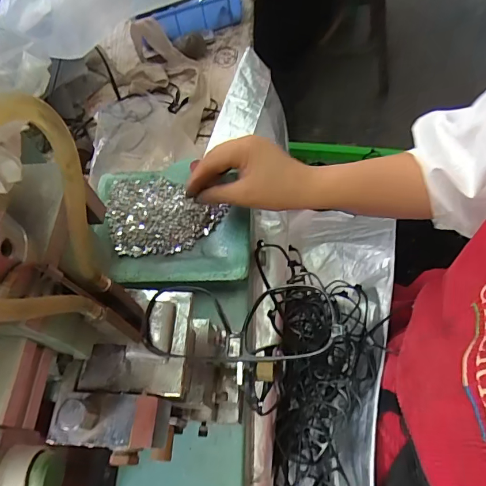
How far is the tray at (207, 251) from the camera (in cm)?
46.5
